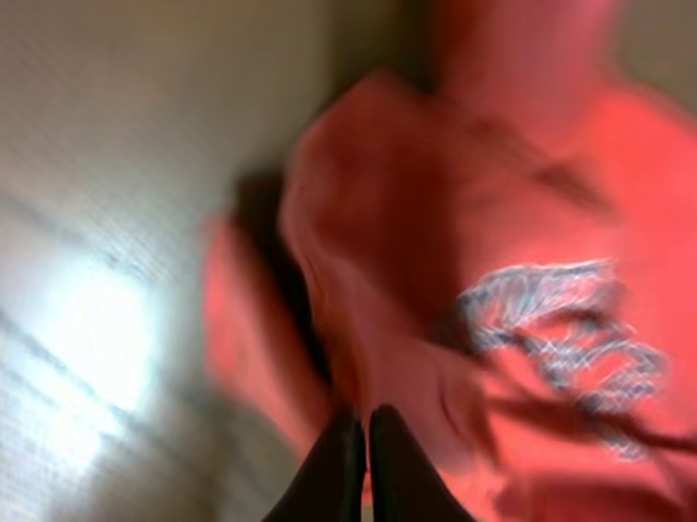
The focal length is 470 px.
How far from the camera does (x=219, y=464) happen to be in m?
0.293

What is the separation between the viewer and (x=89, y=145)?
235 mm

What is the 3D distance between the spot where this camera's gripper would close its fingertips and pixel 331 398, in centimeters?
17.8

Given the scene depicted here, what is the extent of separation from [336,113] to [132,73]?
3.99 inches

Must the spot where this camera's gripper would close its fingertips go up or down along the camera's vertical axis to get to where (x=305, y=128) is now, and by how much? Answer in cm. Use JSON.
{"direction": "up", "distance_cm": 10.6}

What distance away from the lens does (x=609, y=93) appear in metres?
0.290

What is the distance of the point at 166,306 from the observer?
263 mm

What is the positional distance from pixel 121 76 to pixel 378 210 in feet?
0.477

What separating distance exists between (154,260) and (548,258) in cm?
23.7

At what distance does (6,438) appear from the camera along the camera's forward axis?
0.261m

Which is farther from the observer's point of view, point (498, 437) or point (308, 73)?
point (498, 437)

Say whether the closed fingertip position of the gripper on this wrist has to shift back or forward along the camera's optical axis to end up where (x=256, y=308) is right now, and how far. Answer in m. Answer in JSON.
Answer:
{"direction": "forward", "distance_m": 0.163}

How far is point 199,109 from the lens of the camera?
243 mm

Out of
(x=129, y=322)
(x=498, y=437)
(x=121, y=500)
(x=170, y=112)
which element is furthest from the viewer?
(x=498, y=437)

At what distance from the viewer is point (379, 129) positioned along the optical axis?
26.0 cm

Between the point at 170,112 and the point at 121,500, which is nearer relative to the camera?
the point at 170,112

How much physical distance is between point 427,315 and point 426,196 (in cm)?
7.1

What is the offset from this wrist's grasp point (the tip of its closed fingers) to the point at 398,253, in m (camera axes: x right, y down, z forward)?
(0.027, -0.039, 0.178)

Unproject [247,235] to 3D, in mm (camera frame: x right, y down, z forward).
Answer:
(-55, -14, 263)

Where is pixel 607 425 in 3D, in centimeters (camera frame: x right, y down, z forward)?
(19.3, 12.3, 34.1)

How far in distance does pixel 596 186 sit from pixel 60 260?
1.050ft

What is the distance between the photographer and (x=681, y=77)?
299 millimetres

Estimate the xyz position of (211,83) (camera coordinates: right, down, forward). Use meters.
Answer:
(-0.069, -0.090, 0.241)

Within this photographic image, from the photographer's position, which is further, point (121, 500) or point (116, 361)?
point (121, 500)

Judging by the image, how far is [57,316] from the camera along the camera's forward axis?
25.1 centimetres

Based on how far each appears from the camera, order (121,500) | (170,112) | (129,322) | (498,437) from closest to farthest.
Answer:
(170,112) < (129,322) < (121,500) < (498,437)

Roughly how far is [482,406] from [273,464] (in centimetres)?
14.0
